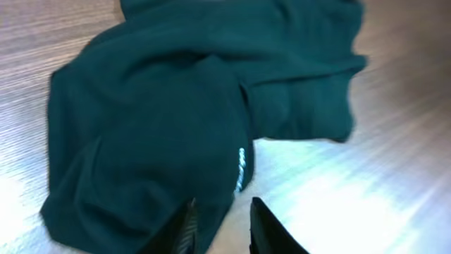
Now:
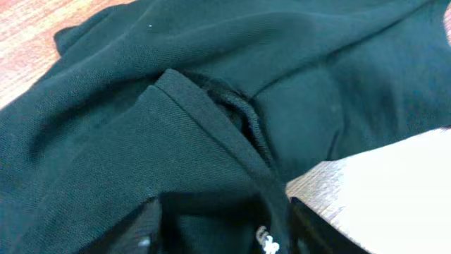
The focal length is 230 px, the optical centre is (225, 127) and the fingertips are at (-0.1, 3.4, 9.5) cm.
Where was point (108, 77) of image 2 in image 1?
[178, 47]
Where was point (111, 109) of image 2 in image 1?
[172, 64]
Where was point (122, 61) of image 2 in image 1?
[188, 41]
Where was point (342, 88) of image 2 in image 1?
[291, 101]
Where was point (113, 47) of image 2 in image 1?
[183, 31]
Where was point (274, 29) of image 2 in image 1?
[269, 55]
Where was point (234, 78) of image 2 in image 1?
[242, 73]
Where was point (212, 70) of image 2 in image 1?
[233, 64]
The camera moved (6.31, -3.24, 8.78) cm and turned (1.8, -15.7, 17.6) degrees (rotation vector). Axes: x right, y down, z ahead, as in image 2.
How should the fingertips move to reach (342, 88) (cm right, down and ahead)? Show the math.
Match in image 1: (291, 101)
Lens distortion: small, but there's too little parallax to triangulate reliably
Estimated depth ≈ 16.5 cm
Right of the camera = (x - centre x) × depth / focal length = (342 - 225) × 16.5 / 230 = 8.4 cm
Down from the camera = (y - centre y) × depth / focal length = (88 - 127) × 16.5 / 230 = -2.8 cm
From the fingertips = (right, down, depth) - fingertips = (8.4, -2.8, 16.5) - (-0.1, 3.4, 9.5) = (8.5, -6.2, 7.0) cm
Between the fingers? no
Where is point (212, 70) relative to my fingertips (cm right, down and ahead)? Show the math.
Match in image 1: (233, 64)
Lens distortion: small
Corrected for the turn = (233, 64) rotated by (-1.8, 15.7, -17.6) degrees = (278, 60)
Shift in x = 278 - 212 = 66 px
Pixels from centre = 278 - 225 = 53 px
Depth = (focal length × move right - pixels from centre × move ahead) / shift = (230 × 6.31 - 53 × 8.78) / 66 = (1451.3 - 465.34) / 66 = 985.96 / 66 = 14.9 cm
Right of the camera = (x - centre x) × depth / focal length = (212 - 225) × 14.9 / 230 = -0.8 cm
Down from the camera = (y - centre y) × depth / focal length = (70 - 127) × 14.9 / 230 = -3.7 cm
From the fingertips = (right, down, depth) - fingertips = (-0.8, -3.7, 14.9) - (-0.1, 3.4, 9.5) = (-0.7, -7.1, 5.4) cm
Between the fingers? no
